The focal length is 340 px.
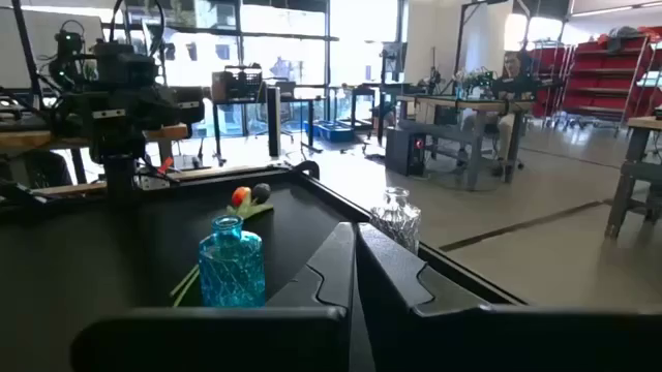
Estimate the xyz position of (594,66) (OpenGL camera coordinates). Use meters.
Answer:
(3.901, 1.708, -4.877)

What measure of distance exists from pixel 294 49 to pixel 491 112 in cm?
284.8

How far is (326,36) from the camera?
4950mm

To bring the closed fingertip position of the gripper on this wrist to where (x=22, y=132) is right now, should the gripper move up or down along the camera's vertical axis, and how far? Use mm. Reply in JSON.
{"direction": "up", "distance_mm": 227}

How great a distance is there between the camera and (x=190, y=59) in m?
4.332

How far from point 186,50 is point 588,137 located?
19.842 ft

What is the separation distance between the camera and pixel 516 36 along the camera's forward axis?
4014 mm

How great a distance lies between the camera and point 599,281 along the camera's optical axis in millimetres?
1842

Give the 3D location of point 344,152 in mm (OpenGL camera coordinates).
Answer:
(226, 431, -4762)

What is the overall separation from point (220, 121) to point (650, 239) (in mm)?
4673

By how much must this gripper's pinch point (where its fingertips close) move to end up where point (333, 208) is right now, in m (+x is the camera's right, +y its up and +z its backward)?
(-0.002, -0.030, -0.536)

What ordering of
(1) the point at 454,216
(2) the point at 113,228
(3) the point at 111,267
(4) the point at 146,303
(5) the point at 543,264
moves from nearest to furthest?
(4) the point at 146,303 < (3) the point at 111,267 < (2) the point at 113,228 < (5) the point at 543,264 < (1) the point at 454,216

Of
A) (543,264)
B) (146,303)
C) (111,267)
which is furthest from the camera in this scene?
(543,264)

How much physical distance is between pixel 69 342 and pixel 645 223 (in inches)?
136.57

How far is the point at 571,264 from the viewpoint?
2.015m

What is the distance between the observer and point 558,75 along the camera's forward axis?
197.18 inches

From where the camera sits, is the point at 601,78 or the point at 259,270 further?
the point at 601,78

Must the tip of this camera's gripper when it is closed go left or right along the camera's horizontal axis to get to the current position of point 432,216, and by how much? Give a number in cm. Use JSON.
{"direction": "right", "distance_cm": 82.2}

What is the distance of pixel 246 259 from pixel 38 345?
21.0 cm

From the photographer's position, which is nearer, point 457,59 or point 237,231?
point 237,231

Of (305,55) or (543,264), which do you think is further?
(305,55)

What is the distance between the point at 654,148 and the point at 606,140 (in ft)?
10.907

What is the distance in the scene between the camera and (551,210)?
2.788 meters

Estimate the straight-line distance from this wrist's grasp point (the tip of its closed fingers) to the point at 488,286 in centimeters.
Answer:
33.8

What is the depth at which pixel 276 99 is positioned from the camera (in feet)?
13.317

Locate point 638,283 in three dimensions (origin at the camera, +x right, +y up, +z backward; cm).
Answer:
(169.7, -55.3, -182.0)

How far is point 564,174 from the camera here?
147.65 inches
